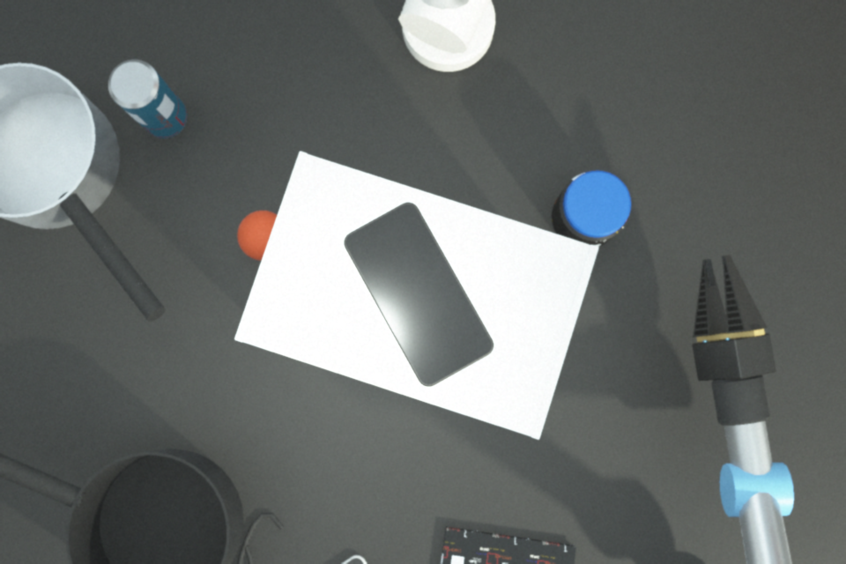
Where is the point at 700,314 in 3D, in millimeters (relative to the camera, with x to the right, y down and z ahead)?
(296, 34, 1064)

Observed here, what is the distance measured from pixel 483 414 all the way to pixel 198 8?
0.646 m

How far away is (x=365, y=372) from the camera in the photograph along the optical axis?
0.837 metres

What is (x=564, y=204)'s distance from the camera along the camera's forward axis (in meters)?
1.067

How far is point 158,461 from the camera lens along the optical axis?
112.7 centimetres

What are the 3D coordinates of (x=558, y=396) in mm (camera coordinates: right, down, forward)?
(155, 130, 1137)

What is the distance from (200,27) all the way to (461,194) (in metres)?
0.369

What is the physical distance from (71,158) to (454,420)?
54.0 cm

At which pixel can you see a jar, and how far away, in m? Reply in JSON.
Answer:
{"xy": [591, 208], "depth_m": 1.062}

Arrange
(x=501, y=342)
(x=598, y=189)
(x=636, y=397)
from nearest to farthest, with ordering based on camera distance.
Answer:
(x=501, y=342) < (x=598, y=189) < (x=636, y=397)

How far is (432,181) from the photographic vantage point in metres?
1.164

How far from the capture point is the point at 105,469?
3.408 ft

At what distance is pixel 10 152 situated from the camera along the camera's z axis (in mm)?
1165

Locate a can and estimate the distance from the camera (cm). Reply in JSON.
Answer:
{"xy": [147, 99], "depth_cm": 103.9}

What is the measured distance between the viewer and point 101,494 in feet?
3.629

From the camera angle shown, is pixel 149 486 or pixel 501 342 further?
pixel 149 486

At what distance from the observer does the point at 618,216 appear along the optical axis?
3.481 ft

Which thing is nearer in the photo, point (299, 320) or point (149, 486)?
point (299, 320)

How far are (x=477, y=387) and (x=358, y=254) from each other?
0.150m
